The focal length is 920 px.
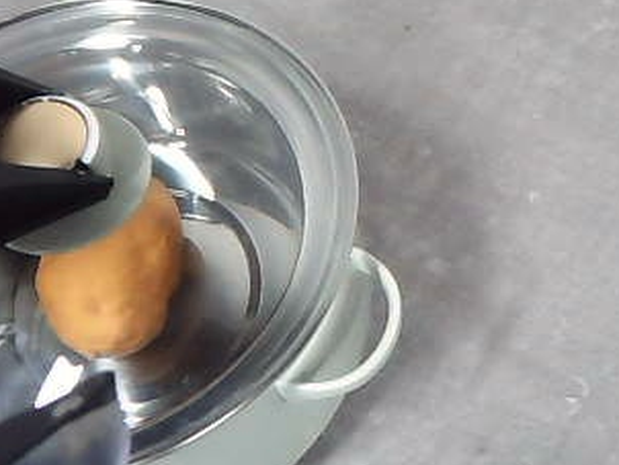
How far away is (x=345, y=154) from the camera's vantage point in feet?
1.394

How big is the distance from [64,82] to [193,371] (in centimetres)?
16.1

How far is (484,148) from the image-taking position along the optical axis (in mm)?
572

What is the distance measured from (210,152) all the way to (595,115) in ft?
0.799

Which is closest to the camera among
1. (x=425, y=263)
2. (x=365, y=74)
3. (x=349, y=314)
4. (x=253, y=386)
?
(x=253, y=386)

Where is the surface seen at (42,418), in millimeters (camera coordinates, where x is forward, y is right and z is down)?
(114, -31, 22)

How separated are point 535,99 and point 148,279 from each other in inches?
10.89

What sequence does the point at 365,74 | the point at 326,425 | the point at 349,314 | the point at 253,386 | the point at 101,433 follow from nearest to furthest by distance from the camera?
the point at 101,433
the point at 253,386
the point at 349,314
the point at 326,425
the point at 365,74

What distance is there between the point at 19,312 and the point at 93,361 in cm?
5.6

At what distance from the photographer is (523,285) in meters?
0.525

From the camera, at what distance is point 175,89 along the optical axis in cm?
49.3

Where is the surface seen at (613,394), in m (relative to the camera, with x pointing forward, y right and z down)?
(0.488, 0.165, 0.089)

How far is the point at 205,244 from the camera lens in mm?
512

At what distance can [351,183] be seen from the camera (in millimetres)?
420

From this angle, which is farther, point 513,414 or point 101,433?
point 513,414

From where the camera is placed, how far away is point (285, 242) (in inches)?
19.72

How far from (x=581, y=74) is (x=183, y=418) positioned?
354 millimetres

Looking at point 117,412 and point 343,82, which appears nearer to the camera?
point 117,412

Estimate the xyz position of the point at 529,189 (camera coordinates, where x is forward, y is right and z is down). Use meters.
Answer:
(0.554, 0.134, -0.026)

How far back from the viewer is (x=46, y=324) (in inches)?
19.84

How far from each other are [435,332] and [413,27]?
0.729 ft

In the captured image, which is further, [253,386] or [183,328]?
[183,328]

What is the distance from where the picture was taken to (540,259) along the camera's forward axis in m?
0.532
